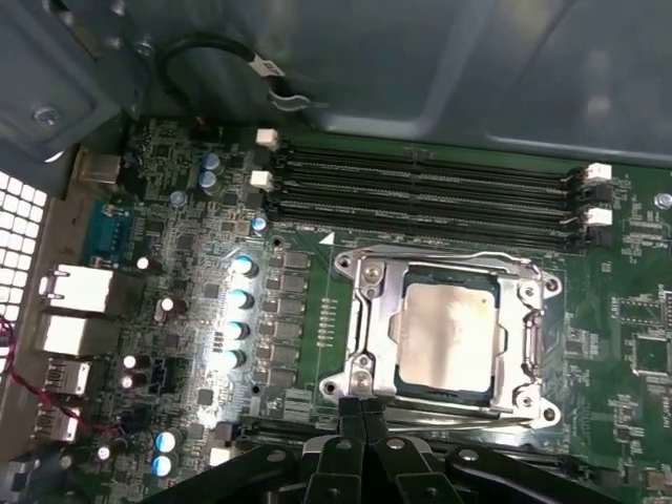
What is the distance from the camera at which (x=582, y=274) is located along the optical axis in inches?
7.41

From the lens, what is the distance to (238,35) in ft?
0.487

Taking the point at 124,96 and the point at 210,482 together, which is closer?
the point at 210,482

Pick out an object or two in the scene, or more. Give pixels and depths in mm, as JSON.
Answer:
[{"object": "cpu cover", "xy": [529, 336], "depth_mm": 178}]

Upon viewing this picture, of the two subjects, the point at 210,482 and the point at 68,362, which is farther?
the point at 68,362

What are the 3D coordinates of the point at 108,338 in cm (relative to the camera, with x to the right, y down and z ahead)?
(-9.5, 3.5, 17.6)

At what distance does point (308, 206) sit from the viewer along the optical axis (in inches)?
7.66

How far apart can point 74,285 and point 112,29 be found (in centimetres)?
9.4

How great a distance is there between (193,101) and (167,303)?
0.091 m

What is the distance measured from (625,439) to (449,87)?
0.163 metres

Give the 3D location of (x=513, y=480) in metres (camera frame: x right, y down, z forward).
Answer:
(0.043, 0.053, 0.097)

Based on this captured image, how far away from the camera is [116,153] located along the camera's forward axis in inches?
7.65

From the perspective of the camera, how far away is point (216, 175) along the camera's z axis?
0.198 metres

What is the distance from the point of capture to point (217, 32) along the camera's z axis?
5.78 inches

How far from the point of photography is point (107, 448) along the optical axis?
0.165 meters

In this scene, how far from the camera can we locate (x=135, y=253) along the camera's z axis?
19.2 cm

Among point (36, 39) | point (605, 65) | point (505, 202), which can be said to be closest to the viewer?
point (36, 39)

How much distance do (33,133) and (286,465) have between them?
0.131 meters
